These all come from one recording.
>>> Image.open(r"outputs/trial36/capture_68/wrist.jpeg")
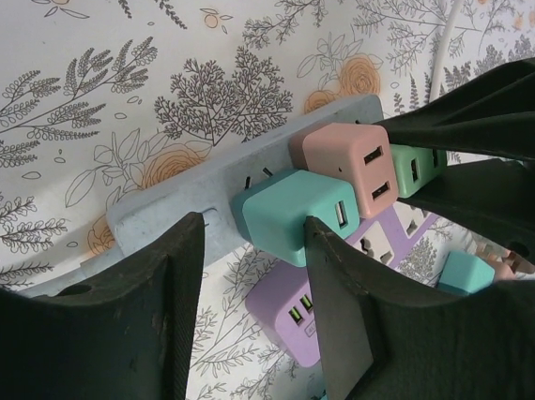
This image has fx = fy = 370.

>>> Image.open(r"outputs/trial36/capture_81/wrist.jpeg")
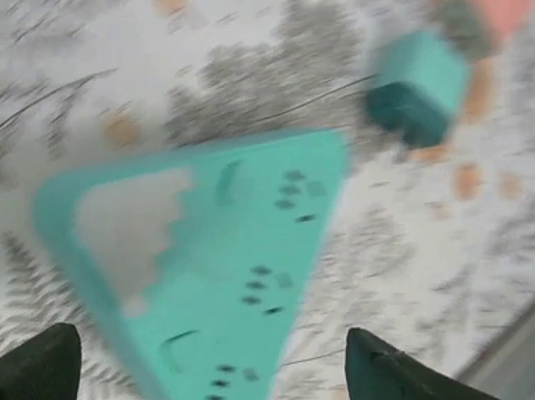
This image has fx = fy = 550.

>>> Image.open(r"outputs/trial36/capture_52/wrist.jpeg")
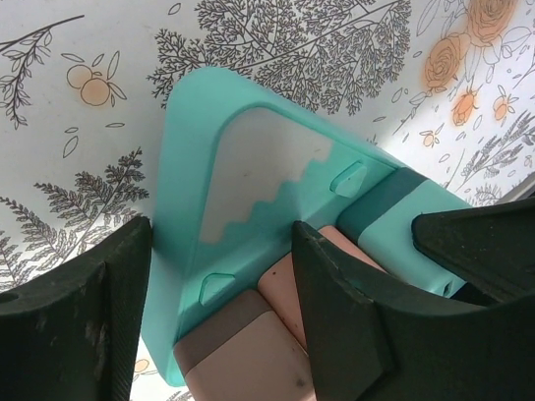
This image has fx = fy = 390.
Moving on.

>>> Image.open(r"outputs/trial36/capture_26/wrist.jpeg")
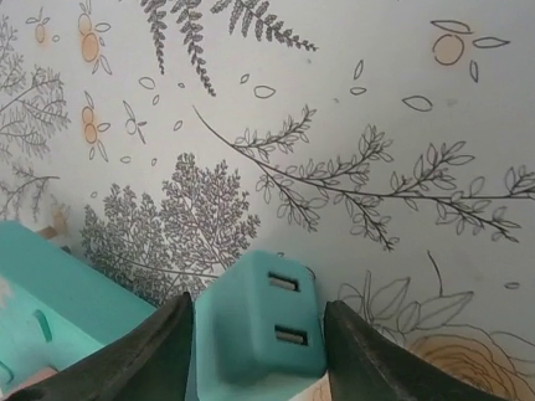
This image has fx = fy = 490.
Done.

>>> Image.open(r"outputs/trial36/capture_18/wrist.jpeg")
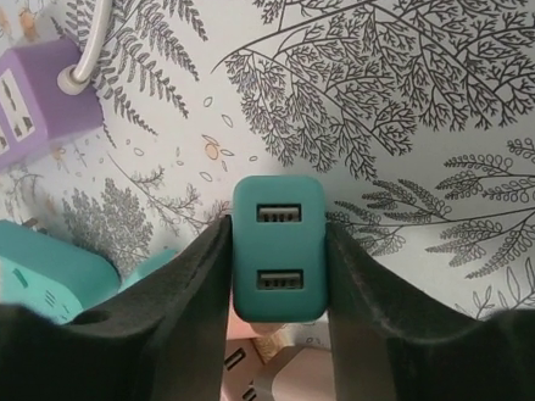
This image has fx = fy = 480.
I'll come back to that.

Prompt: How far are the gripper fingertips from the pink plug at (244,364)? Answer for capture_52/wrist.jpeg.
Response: 0.049 m

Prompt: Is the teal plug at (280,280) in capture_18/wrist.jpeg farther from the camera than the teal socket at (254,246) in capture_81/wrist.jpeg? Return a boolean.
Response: false

